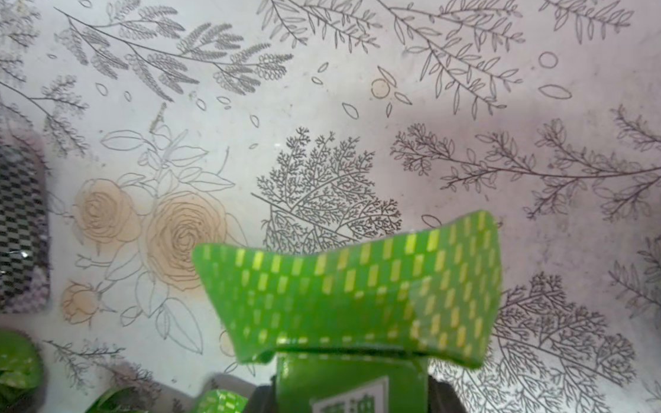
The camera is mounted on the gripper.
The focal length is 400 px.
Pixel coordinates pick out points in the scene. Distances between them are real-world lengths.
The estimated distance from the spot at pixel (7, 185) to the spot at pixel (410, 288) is 186mm.
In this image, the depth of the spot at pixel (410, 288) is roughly 79mm.
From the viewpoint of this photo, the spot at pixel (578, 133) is 141mm away.
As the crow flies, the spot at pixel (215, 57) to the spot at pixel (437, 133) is 97mm.
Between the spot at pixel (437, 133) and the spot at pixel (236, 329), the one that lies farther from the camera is the spot at pixel (437, 133).
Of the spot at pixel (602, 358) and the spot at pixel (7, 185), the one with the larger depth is the spot at pixel (7, 185).
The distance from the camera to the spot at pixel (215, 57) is 168mm.
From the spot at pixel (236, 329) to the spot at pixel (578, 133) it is 133mm.
